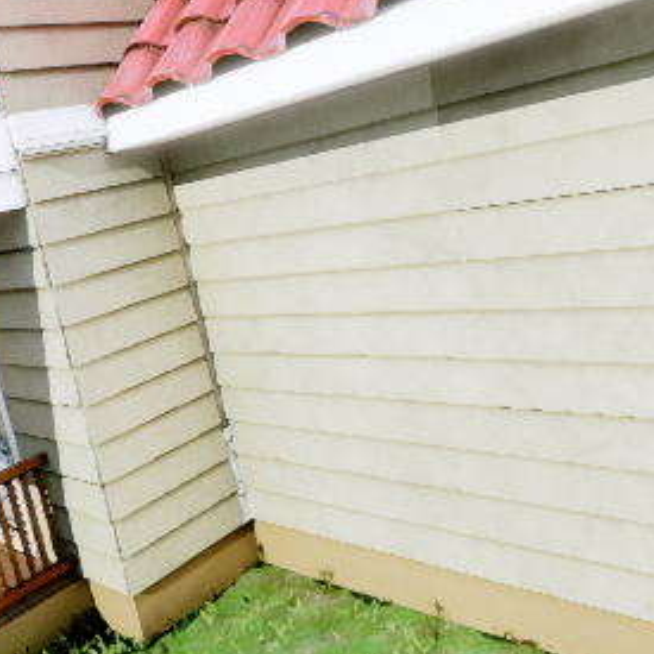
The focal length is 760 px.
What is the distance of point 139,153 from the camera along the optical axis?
474 centimetres

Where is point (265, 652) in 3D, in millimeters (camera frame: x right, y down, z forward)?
(-397, 1908, 4579)

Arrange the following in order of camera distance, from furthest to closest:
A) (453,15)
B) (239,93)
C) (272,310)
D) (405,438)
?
1. (272,310)
2. (405,438)
3. (239,93)
4. (453,15)

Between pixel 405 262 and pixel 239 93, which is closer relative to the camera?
pixel 239 93

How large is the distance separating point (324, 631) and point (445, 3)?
3544 mm

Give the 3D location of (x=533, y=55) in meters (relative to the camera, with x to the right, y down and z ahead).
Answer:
(0.85, -1.16, 3.36)

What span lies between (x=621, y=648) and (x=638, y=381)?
1.39 metres

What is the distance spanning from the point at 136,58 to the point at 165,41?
20cm

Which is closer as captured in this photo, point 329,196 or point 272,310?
point 329,196

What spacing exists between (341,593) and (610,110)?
3330 mm

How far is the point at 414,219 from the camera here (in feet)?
13.0

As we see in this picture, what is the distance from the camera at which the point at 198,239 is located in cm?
497

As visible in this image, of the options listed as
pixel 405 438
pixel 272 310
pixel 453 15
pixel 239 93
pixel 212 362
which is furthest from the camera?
pixel 212 362

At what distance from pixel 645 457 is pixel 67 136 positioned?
11.1 feet

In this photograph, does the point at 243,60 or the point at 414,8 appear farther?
the point at 243,60

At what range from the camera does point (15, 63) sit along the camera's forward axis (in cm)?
405

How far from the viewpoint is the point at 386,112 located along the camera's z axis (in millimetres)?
3852

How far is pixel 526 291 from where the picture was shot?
3.71 m

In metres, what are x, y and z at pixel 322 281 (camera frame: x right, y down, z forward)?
(-0.06, -0.27, 4.45)

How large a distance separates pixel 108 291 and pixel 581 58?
2.84 meters

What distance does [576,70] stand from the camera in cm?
328

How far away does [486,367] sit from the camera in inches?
157

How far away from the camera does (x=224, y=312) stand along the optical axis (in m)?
5.02
